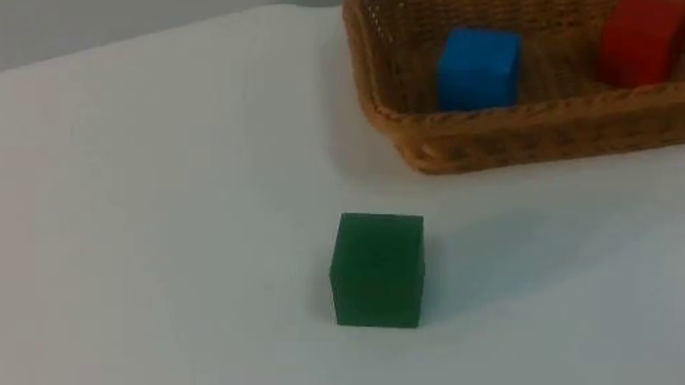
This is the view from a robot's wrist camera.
Set the gripper width for the green cube: how wide is it?
A: 1.1 in
B: 0.6 in
C: 0.3 in
D: 2.1 in
Answer: D
Next: the basket or the green cube, which is closer to the camera?
A: the basket
B: the green cube
Answer: B
